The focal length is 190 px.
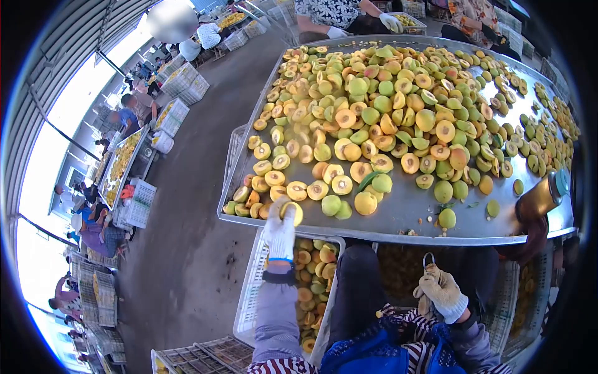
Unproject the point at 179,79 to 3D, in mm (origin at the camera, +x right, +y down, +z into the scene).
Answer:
(-1557, -1432, 1954)

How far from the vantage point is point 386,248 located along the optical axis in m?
0.697

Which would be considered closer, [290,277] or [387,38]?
[290,277]

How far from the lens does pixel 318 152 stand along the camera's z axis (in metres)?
0.591

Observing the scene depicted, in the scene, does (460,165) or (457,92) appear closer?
(460,165)

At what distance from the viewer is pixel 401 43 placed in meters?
0.771

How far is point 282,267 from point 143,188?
2.140 m

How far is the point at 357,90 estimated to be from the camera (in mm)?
545

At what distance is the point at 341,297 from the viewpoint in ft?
1.324

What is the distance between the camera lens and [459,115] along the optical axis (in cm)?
39.0

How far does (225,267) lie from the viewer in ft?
3.503

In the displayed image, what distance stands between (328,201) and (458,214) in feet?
1.288

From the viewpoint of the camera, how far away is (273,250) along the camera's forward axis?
381mm

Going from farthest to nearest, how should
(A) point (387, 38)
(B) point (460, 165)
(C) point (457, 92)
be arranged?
(A) point (387, 38)
(C) point (457, 92)
(B) point (460, 165)

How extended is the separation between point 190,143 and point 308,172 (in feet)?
6.059

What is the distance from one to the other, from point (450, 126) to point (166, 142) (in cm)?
261.4

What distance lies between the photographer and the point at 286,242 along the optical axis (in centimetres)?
39.1

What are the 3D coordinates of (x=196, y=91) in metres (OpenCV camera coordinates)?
(-1.429, -1.369, 2.269)

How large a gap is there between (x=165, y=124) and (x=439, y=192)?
2.780 metres

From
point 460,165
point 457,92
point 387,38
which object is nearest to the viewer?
point 460,165

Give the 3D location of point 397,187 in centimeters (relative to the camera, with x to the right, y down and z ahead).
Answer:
(30.3, 0.5, 50.2)

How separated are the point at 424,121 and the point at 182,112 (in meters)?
2.778
